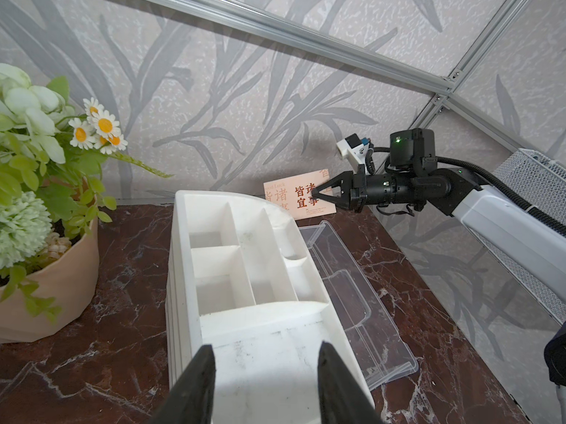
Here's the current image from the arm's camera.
Operator: If pixels are streamed from the bottom row upward, does the potted plant @ [12, 156] arrive before the flowerpot @ [4, 325]?
Robot: No.
Operator: If the only one of the potted plant @ [12, 156] and the flowerpot @ [4, 325] left unmoved is the one nearest the lens, is the potted plant @ [12, 156] left unmoved?
Robot: Yes.
